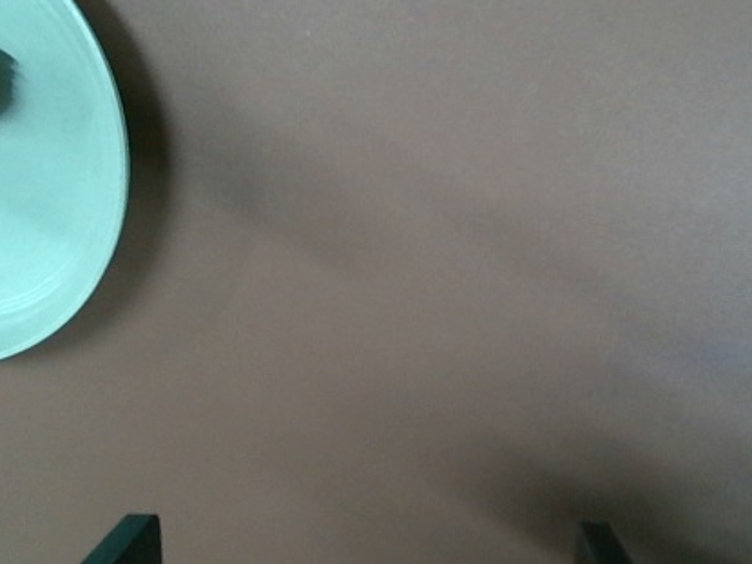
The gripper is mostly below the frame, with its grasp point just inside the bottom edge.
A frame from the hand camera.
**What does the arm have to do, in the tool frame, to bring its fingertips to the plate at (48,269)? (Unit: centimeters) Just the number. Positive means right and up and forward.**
[-15.5, 6.0, 15.6]

